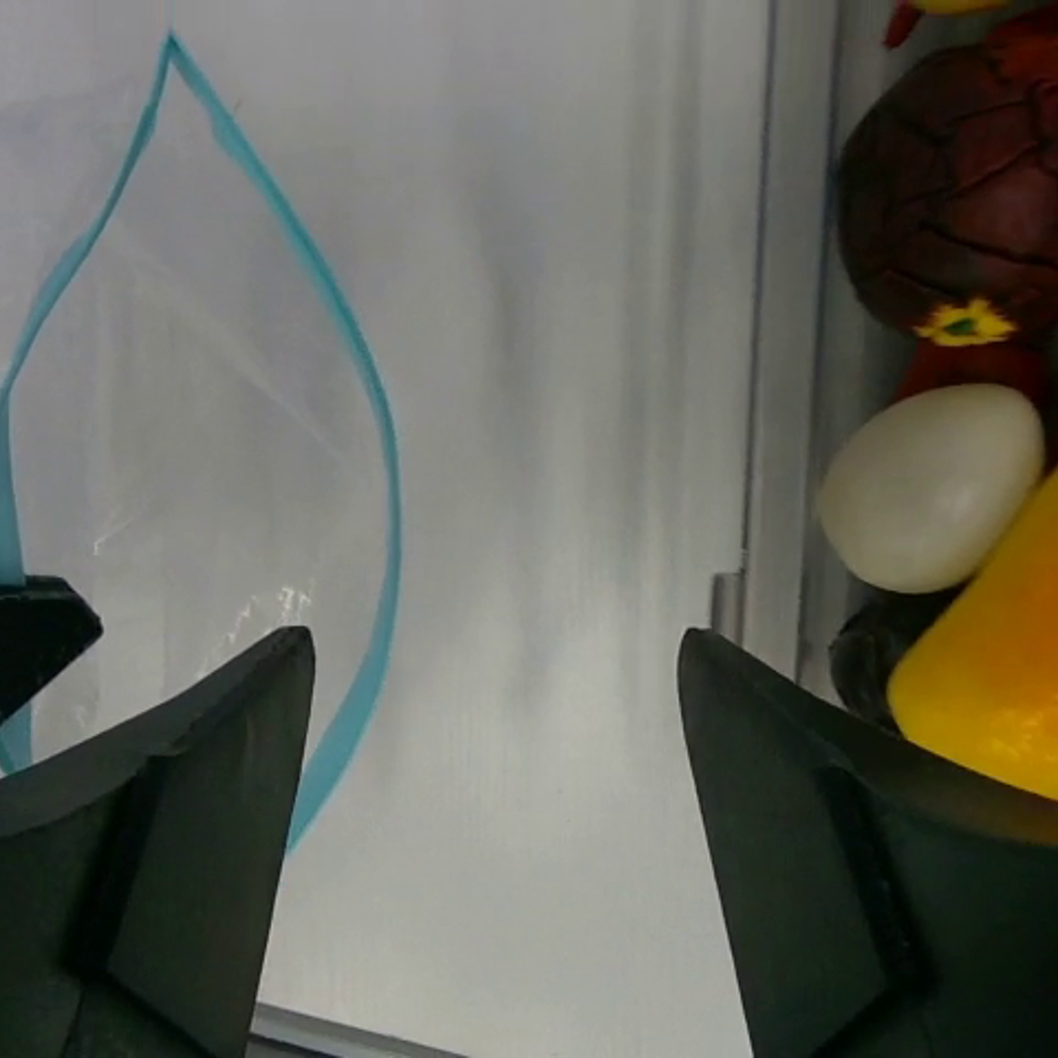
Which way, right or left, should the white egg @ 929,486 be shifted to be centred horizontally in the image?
left
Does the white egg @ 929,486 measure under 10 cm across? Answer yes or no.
yes
